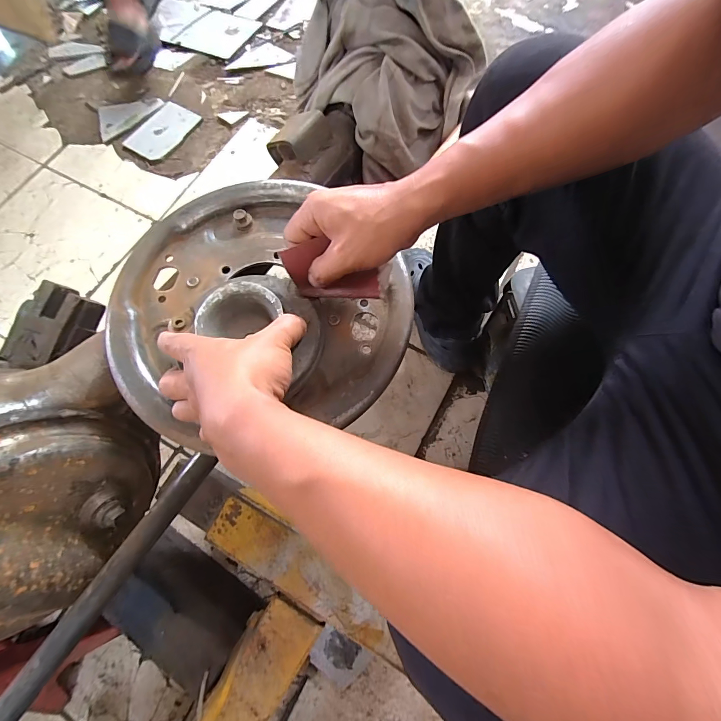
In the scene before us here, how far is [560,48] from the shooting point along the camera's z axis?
293 millimetres

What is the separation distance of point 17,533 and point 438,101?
2.107 feet

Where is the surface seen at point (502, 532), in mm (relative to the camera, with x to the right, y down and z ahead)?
(55, 67, 133)

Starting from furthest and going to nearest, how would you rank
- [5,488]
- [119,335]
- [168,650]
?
1. [168,650]
2. [119,335]
3. [5,488]

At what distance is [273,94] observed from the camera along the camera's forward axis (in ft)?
3.16

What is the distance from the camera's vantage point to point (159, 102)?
0.94 meters

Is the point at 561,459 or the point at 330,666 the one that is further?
the point at 330,666

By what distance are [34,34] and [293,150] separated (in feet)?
3.25

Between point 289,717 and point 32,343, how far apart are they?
66.7 cm

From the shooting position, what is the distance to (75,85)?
3.150 ft

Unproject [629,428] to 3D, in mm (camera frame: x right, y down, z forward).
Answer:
(202, 51, 259)

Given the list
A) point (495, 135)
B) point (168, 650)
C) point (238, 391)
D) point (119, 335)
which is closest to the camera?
point (238, 391)

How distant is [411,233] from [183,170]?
34.47 inches

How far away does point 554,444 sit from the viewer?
265mm

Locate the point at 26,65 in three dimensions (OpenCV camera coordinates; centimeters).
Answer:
(-94.2, -83.3, 97.1)

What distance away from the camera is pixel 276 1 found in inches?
42.16

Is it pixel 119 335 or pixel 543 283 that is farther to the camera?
pixel 543 283

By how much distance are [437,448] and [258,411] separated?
52.1 cm

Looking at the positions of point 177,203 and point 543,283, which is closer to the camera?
point 543,283

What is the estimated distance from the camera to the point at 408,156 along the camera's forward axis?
1.520 feet

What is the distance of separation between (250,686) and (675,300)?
590 mm

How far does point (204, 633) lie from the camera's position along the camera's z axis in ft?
1.39

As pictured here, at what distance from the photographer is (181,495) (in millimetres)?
303
